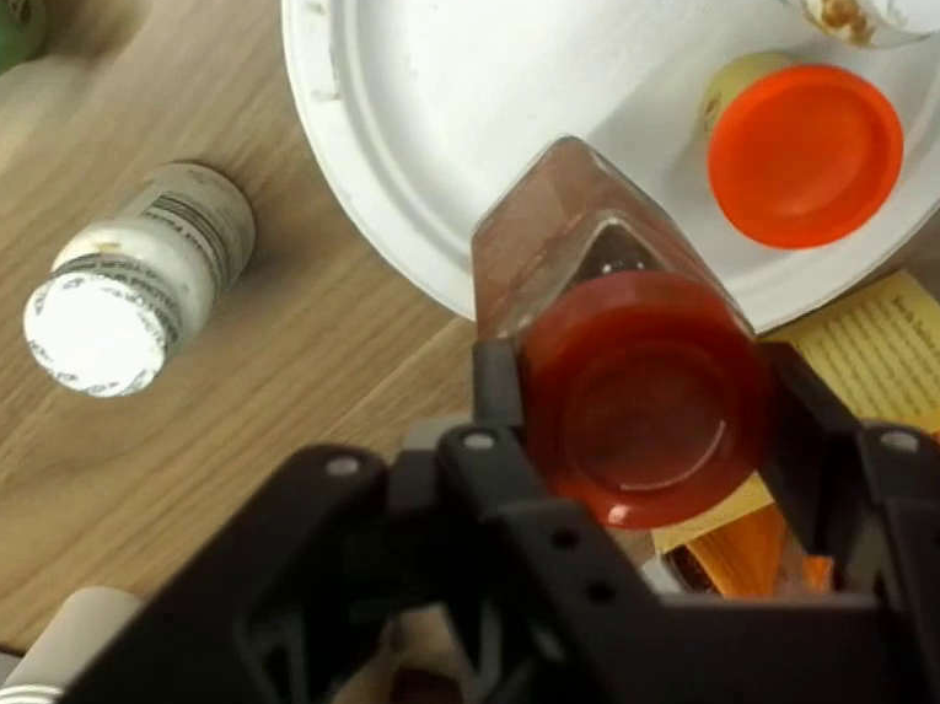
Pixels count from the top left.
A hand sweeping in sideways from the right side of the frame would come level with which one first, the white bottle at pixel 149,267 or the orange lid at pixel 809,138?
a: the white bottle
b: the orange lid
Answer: b: the orange lid
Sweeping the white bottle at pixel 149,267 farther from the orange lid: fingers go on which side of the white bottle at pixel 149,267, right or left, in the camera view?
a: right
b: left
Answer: a: right
